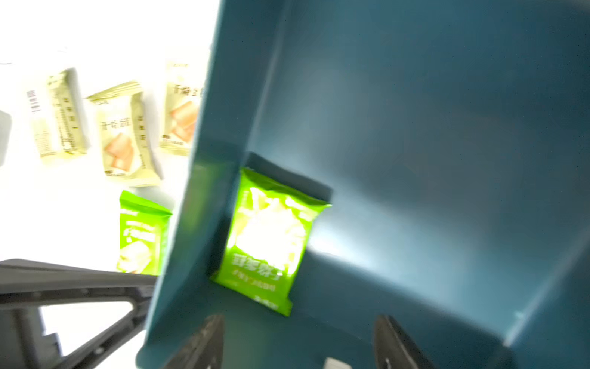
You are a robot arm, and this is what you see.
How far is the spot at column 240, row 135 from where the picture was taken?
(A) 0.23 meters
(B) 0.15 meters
B
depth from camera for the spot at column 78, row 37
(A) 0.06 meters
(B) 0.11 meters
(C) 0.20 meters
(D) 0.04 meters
C
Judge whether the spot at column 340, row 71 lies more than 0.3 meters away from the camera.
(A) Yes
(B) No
B
